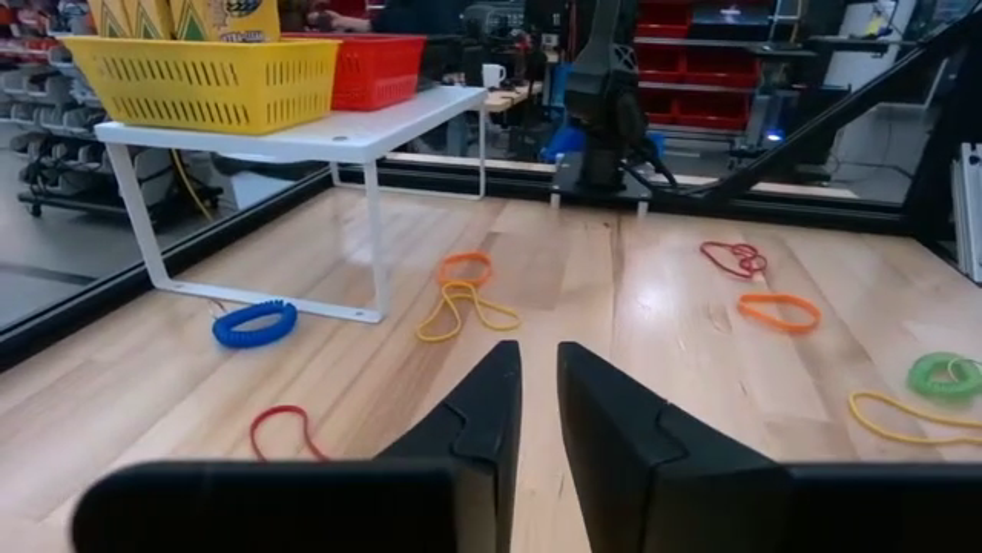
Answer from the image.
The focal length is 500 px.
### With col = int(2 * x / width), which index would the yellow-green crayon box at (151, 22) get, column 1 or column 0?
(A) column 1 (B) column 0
B

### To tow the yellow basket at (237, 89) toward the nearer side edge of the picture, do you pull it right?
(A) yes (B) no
B

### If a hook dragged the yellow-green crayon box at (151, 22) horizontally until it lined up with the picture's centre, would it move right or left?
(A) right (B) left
A

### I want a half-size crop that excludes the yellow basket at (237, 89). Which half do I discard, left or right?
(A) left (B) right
A

